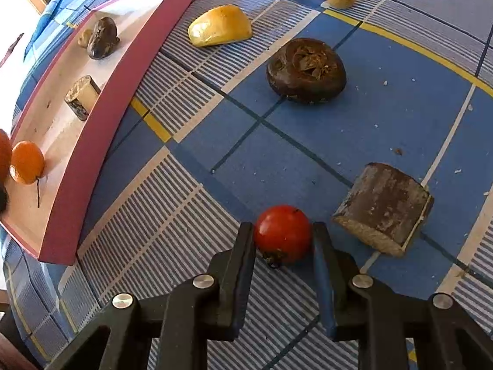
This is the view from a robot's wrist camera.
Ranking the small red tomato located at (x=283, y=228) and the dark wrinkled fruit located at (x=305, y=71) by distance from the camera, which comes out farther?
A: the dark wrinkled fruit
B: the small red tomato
A
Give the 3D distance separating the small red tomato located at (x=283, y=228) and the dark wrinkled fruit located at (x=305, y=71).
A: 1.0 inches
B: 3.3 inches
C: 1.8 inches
B
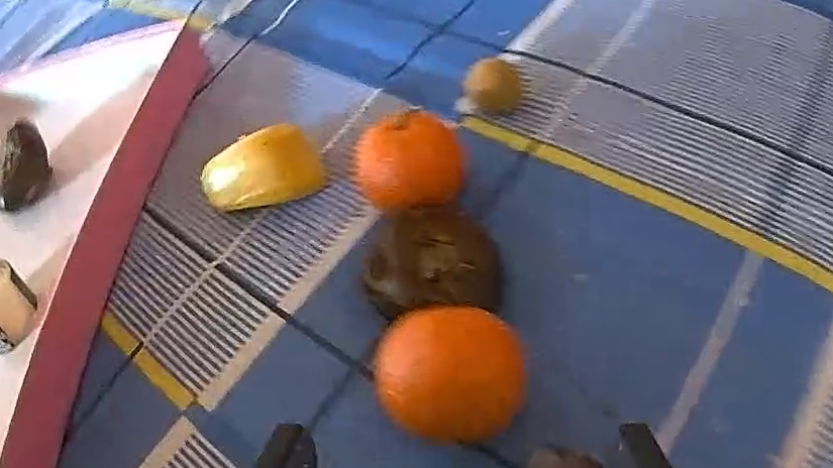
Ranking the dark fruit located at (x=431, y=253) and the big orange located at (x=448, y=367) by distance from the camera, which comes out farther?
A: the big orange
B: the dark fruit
B
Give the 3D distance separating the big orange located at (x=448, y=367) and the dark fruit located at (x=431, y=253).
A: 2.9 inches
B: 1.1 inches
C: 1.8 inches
C
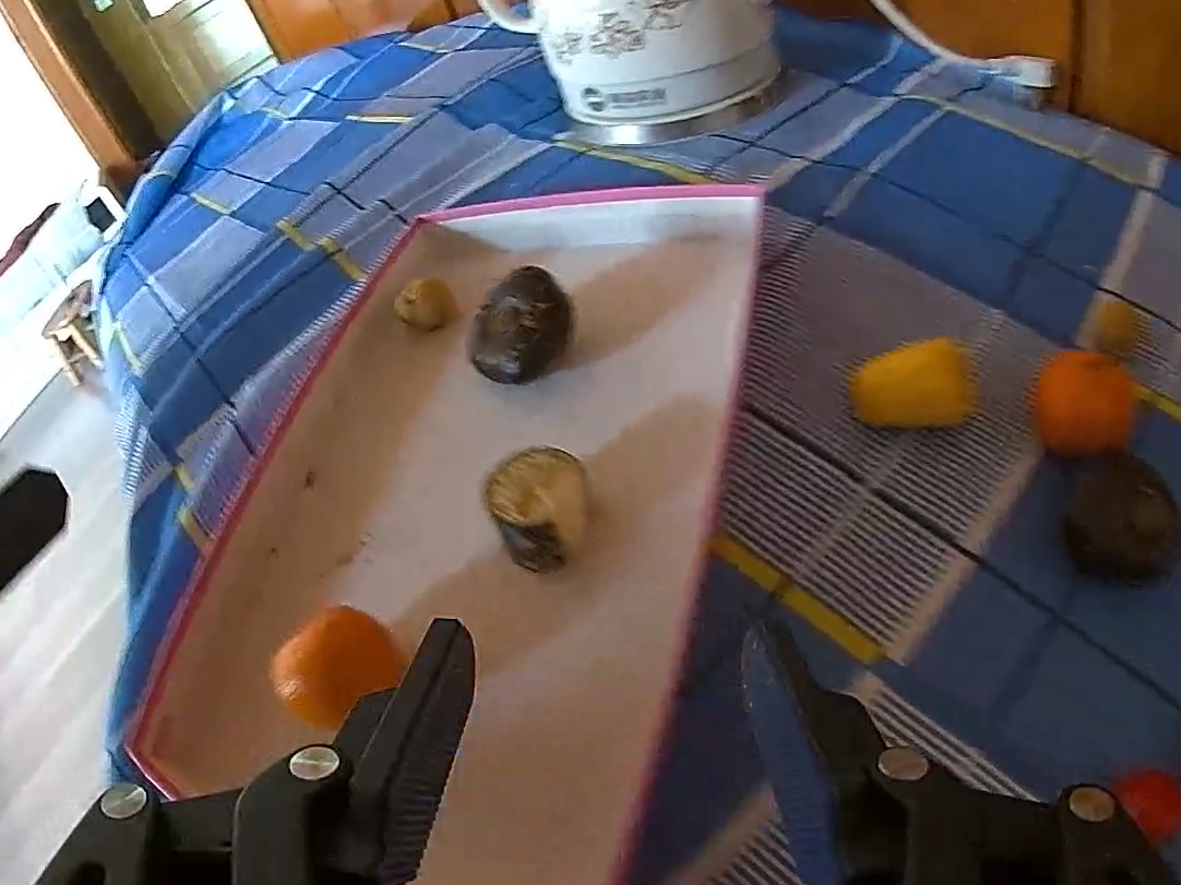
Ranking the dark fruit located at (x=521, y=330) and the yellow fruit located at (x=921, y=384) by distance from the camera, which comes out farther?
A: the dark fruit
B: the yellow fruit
A
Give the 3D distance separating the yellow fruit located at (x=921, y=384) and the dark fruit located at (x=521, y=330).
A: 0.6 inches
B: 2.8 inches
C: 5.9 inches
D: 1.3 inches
C
